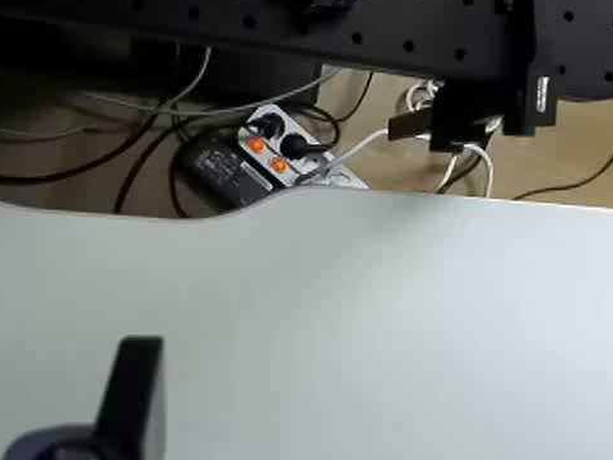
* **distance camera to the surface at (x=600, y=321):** 68 cm
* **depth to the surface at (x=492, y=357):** 66 cm
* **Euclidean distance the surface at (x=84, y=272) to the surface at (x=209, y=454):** 15 cm
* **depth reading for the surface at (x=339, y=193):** 64 cm
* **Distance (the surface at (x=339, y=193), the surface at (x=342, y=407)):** 15 cm
